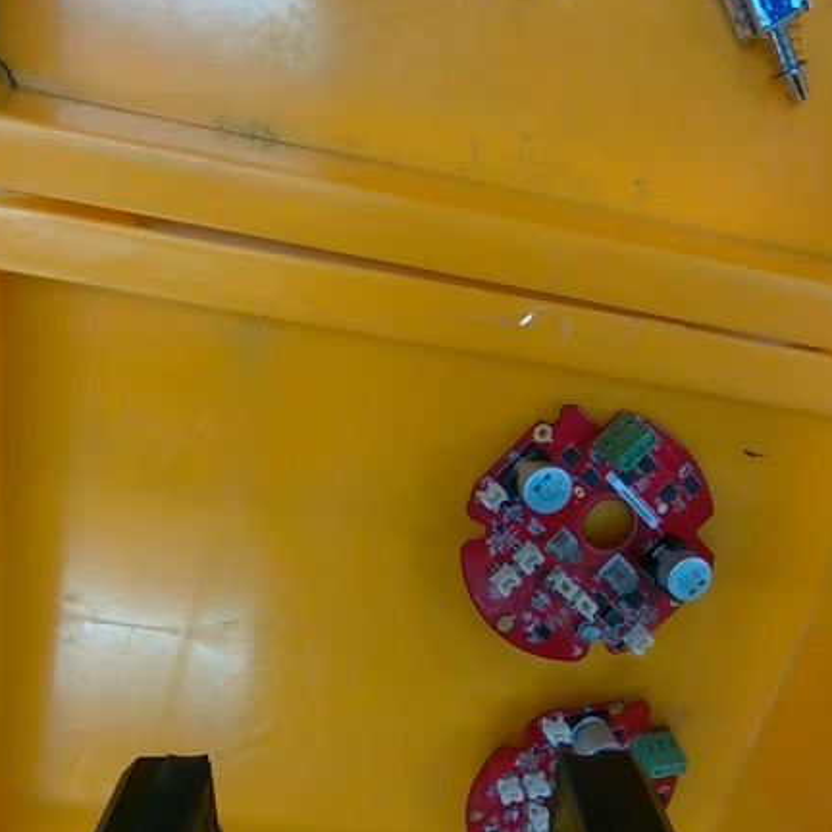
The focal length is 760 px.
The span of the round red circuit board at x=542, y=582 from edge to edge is 90 millimeters.
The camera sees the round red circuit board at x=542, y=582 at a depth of 262 millimeters.
